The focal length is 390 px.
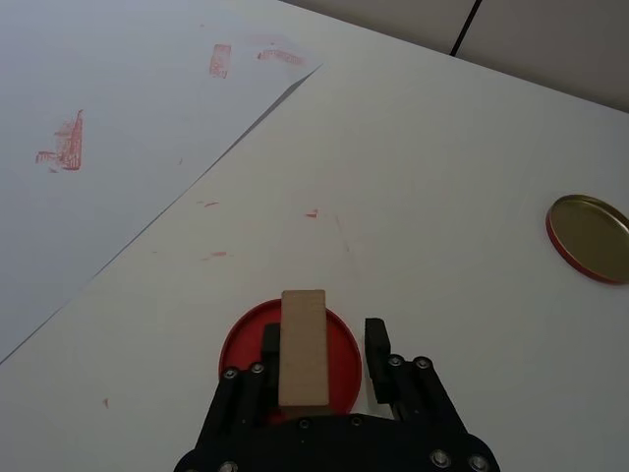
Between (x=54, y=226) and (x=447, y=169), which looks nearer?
(x=54, y=226)

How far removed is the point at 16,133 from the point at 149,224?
0.357ft

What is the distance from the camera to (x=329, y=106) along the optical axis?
29.4cm

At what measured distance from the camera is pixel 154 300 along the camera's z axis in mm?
195

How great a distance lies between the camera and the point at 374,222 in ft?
0.80

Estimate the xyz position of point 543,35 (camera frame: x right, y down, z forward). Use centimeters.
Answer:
(20.6, -18.1, 34.6)

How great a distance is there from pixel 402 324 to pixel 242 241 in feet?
0.33

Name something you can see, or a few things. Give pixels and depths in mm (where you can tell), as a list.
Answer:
- tan stamp (302, 346)
- gold lid (588, 238): 263 mm
- paper (109, 147): 241 mm

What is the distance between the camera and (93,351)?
17.7 cm

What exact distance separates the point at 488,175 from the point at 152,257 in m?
0.24

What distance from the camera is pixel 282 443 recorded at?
103mm

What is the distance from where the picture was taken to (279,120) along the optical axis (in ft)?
0.91

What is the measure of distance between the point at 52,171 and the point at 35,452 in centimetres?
15.1

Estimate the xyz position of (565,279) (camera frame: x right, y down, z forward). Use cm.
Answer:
(16.0, 2.8, 24.6)

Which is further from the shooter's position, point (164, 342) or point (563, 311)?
point (563, 311)

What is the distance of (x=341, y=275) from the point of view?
22.0cm

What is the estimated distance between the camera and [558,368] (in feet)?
0.70

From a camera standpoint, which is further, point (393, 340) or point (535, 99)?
point (535, 99)
